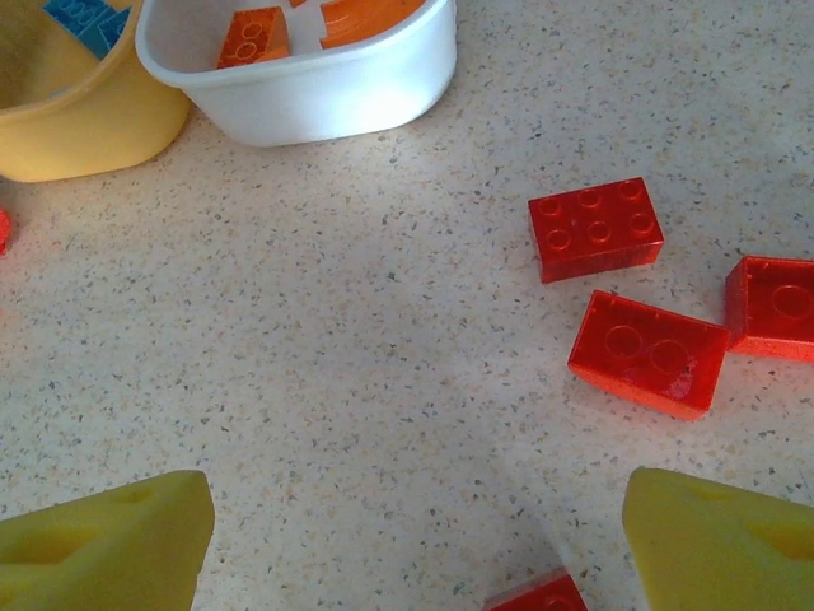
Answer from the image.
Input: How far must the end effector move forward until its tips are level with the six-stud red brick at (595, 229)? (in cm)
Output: 12.4 centimetres
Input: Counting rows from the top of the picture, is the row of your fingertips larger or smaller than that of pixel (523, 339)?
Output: larger
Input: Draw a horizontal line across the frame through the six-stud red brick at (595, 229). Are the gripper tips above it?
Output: no
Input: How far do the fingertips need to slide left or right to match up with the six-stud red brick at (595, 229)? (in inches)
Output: right 2.9 inches
